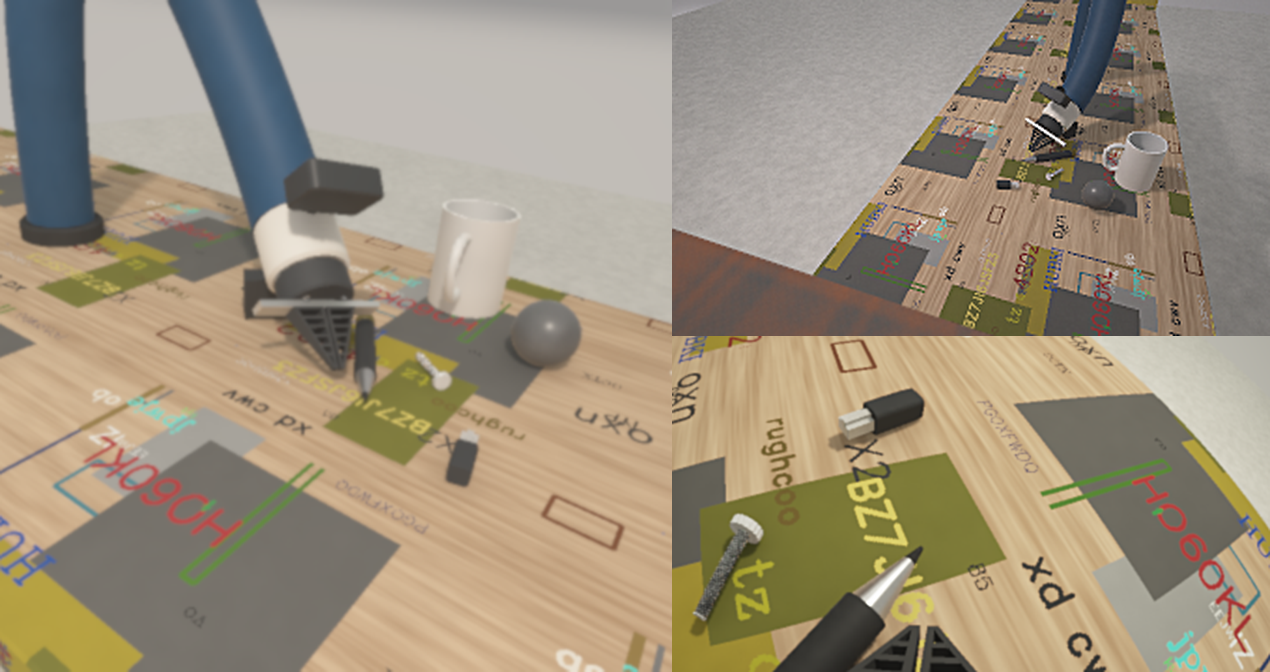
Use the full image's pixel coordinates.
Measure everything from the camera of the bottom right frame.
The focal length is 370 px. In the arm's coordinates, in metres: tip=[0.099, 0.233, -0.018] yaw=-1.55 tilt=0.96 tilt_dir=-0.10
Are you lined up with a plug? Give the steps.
Plug: pixel (883, 413)
Where the gripper would land if lowered straight down: (919, 643)
Offset right in the picture ≈ -0.029 m
Offset up in the picture ≈ 0.107 m
Picture right, in the arm's axes = (cos(yaw), sin(yaw)) = (cos(-1.55), sin(-1.55)) = (0.021, -1.000)
Picture up, in the arm's axes = (-sin(yaw), cos(yaw)) = (1.000, 0.021)
Move = offset right * picture right + offset up * picture up = -0.029 * (0.021, -1.000) + 0.107 * (1.000, 0.021) = (0.106, 0.031) m
Target = tip + move = (0.099, 0.233) + (0.106, 0.031) = (0.205, 0.264) m
Length of the move = sqrt(0.106^2 + 0.031^2) = 0.110 m
Lined up (within 0.02 m)? 0.110 >= 0.02, so no
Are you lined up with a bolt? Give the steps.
Bolt: pixel (743, 534)
Where the gripper would land if lowered straight down: (919, 643)
Offset right in the picture ≈ -0.074 m
Offset up in the picture ≈ 0.031 m
Picture right, in the arm's axes = (cos(yaw), sin(yaw)) = (cos(-1.55), sin(-1.55)) = (0.021, -1.000)
Picture up, in the arm's axes = (-sin(yaw), cos(yaw)) = (1.000, 0.021)
Move = offset right * picture right + offset up * picture up = -0.074 * (0.021, -1.000) + 0.031 * (1.000, 0.021) = (0.029, 0.075) m
Target = tip + move = (0.099, 0.233) + (0.029, 0.075) = (0.128, 0.308) m
Length of the move = sqrt(0.029^2 + 0.075^2) = 0.080 m
Lined up (within 0.02 m)? 0.080 >= 0.02, so no
